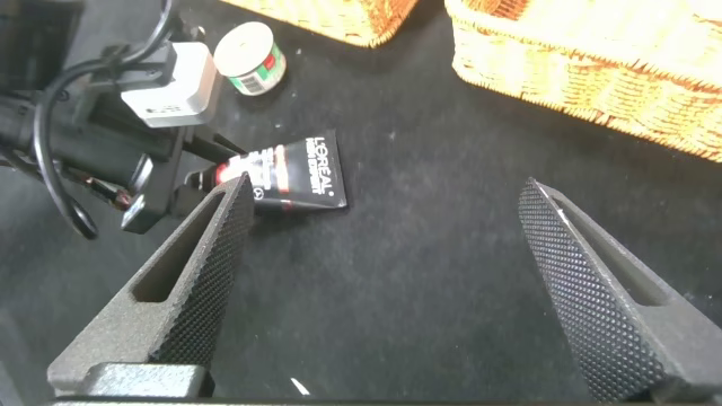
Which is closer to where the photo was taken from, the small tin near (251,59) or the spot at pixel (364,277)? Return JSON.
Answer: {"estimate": "spot at pixel (364,277)"}
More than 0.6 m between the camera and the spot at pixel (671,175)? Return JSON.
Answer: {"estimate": false}
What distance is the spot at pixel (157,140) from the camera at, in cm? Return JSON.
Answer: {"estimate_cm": 24.5}
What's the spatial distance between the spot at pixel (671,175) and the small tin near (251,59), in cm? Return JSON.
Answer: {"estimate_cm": 35.5}
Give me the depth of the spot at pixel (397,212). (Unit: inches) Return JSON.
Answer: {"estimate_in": 11.5}
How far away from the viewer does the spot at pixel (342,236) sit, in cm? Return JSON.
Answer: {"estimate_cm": 30.0}
